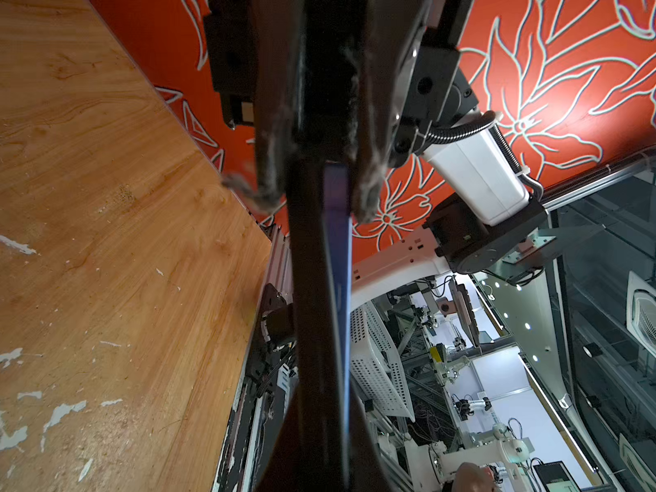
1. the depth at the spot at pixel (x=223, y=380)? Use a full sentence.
In this image, the depth of the spot at pixel (x=223, y=380) is roughly 38.7 centimeters.
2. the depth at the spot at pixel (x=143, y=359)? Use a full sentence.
In this image, the depth of the spot at pixel (x=143, y=359) is roughly 29.9 centimeters.
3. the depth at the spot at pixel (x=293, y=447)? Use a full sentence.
In this image, the depth of the spot at pixel (x=293, y=447) is roughly 6.6 centimeters.
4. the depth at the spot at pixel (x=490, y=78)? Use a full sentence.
In this image, the depth of the spot at pixel (x=490, y=78) is roughly 58.8 centimeters.
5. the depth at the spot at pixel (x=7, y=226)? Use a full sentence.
In this image, the depth of the spot at pixel (x=7, y=226) is roughly 23.6 centimeters.
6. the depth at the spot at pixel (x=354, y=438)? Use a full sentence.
In this image, the depth of the spot at pixel (x=354, y=438) is roughly 6.8 centimeters.
